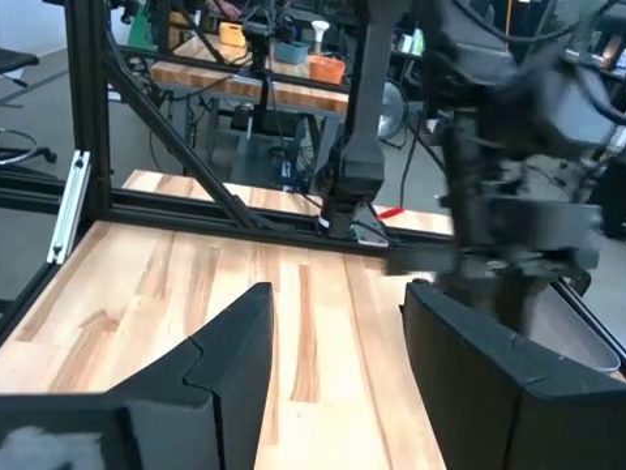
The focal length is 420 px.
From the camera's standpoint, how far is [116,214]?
61.7 centimetres

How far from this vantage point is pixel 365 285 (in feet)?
2.007

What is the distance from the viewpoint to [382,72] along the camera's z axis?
0.563m

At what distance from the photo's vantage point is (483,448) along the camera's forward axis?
73 mm

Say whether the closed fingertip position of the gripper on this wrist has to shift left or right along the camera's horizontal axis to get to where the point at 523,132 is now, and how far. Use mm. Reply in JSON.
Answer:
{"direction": "right", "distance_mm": 142}

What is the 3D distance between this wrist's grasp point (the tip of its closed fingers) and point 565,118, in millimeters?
255

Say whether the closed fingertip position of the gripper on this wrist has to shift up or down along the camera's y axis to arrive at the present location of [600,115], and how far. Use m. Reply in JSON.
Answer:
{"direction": "up", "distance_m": 0.099}

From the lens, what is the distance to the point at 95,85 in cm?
52.1

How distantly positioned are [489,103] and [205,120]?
203.6 cm

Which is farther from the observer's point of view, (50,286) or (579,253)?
(50,286)

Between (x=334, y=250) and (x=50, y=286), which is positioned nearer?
(x=50, y=286)

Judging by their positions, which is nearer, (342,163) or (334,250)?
(342,163)

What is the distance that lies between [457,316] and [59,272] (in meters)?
0.537

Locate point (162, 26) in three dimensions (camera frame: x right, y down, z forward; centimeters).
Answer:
(-58.0, -80.1, 162.0)

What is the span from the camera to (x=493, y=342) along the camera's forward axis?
7.5cm

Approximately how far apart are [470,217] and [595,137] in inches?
3.95

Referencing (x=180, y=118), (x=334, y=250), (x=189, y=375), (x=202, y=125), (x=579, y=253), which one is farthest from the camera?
(x=202, y=125)

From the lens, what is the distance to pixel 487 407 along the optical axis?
7.2 centimetres

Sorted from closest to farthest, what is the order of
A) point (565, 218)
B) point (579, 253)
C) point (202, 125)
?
point (565, 218)
point (579, 253)
point (202, 125)

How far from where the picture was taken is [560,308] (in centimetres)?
64.1

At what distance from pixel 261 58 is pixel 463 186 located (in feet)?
4.420

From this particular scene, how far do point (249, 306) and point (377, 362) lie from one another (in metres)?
0.425

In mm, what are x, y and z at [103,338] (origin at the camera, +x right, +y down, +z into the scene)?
(-217, 107, 436)

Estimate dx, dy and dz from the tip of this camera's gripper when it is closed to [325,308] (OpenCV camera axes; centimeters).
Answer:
(0.7, 7.6, 44.1)

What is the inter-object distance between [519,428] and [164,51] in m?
1.838

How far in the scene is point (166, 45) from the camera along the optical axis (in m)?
1.639

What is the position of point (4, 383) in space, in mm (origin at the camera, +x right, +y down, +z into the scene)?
(-275, 132, 371)
